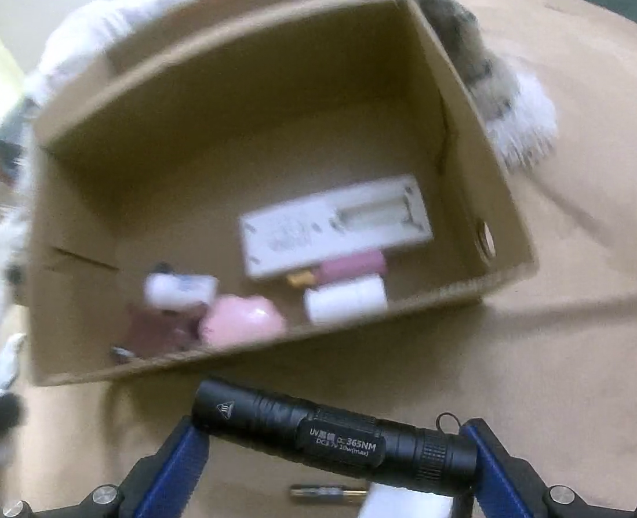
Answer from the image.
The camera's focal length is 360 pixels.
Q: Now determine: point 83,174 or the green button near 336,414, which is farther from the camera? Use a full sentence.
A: This image doesn't seem to have a green button in it.
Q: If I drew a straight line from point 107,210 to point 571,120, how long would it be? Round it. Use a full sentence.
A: The distance from point 107,210 to point 571,120 is 49 cm.
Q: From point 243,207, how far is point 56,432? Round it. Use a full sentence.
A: distance from point 243,207 to point 56,432 is roughly 28 cm
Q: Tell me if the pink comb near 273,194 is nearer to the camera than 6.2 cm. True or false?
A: This image doesn't seem to have a pink comb in it.
